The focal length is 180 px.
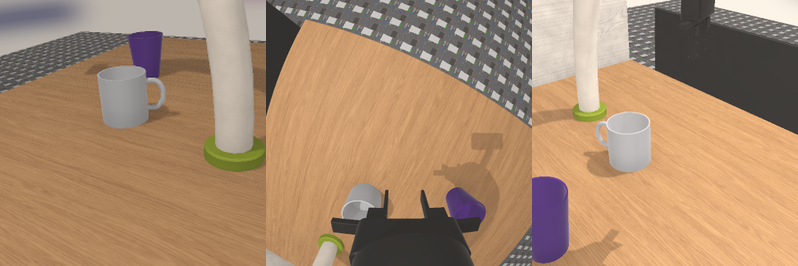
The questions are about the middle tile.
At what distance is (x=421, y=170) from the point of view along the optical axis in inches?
18.45

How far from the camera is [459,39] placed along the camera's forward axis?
1.264 meters

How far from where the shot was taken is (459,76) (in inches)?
51.60

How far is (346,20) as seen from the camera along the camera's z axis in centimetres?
120.8

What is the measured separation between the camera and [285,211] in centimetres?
47.8

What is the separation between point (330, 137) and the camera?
17.61 inches

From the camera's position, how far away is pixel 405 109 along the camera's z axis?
17.46 inches

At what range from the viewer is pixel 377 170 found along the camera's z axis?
1.524ft

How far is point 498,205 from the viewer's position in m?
0.500

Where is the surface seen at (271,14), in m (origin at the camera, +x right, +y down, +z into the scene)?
(-0.388, -0.367, 0.361)

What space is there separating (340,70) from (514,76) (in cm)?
153.8

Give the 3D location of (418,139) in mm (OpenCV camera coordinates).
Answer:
(51, 16, 456)

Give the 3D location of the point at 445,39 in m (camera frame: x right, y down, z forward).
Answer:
(0.375, -0.753, 1.261)

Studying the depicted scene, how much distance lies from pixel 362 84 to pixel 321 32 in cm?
19.9
